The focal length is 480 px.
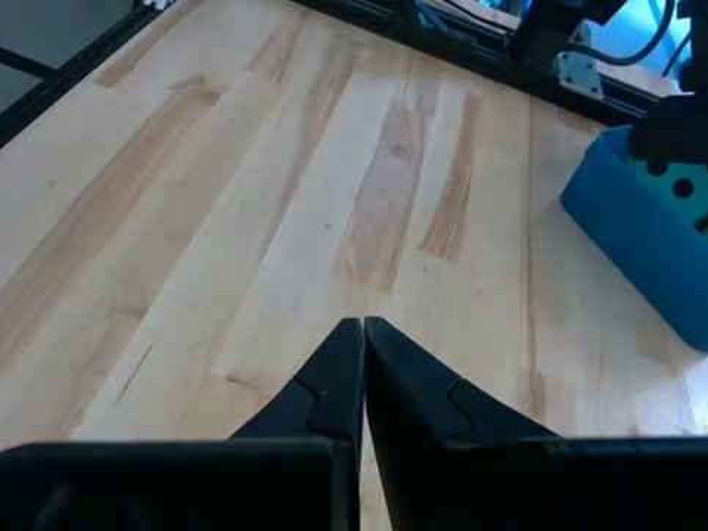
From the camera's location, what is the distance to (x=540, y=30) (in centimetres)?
49.5

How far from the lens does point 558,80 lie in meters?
0.53

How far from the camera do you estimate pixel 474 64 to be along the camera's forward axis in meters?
0.53

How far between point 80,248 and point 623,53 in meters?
0.65

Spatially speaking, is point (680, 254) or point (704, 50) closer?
point (704, 50)

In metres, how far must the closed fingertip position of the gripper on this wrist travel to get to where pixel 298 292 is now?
0.20

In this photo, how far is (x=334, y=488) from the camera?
3.5cm

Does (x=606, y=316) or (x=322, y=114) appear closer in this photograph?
(x=606, y=316)

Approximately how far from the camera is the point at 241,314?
280mm

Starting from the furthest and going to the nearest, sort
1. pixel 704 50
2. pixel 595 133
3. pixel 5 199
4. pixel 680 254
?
pixel 595 133 > pixel 680 254 > pixel 704 50 > pixel 5 199

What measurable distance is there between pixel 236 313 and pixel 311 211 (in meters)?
0.10

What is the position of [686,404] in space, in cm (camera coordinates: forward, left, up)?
(34.0, -22.7, -9.5)

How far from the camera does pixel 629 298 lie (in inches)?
15.22

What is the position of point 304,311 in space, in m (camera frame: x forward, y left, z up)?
(0.294, 0.031, -0.028)

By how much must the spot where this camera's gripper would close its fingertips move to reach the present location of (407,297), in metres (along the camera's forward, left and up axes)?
(0.214, -0.031, -0.003)

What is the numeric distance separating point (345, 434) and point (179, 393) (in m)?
0.21

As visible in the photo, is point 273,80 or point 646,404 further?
point 273,80

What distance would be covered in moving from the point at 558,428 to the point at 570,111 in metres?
0.38

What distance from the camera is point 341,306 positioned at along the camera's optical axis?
304 millimetres

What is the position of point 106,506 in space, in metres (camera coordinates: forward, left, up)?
(0.034, 0.018, -0.017)

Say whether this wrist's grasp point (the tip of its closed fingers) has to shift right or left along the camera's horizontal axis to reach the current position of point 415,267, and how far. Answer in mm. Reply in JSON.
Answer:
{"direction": "right", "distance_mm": 38}

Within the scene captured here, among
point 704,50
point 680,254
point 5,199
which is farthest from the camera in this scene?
point 680,254

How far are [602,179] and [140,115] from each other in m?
0.36

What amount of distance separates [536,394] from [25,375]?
0.29m

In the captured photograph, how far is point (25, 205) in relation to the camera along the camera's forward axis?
27.9 centimetres

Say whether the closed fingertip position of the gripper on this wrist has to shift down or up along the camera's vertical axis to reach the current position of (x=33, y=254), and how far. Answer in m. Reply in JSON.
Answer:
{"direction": "up", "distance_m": 0.025}

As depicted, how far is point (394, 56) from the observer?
19.97 inches
